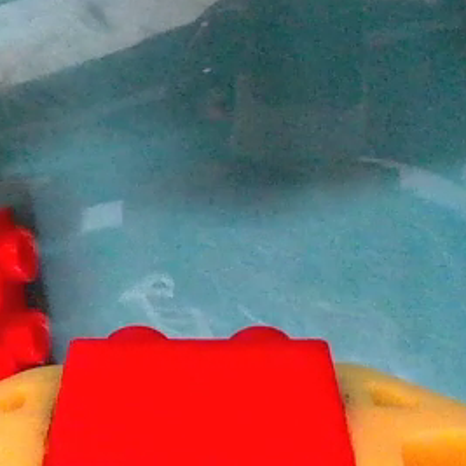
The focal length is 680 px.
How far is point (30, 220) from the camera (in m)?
0.13
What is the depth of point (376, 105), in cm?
11.8
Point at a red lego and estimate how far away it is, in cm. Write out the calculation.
Location: (203, 451)
Endpoints: (47, 445), (349, 445)
Size in pixels = 349 - 47 = 302 px
Actual size ~ 3.0 cm
Distance from the camera = focal length * actual size / size in pixels = 680 * 3.0 / 302 = 6.8 cm
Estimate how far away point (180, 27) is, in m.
0.12
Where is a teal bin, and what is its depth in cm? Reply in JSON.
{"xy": [327, 35], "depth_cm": 11.8}
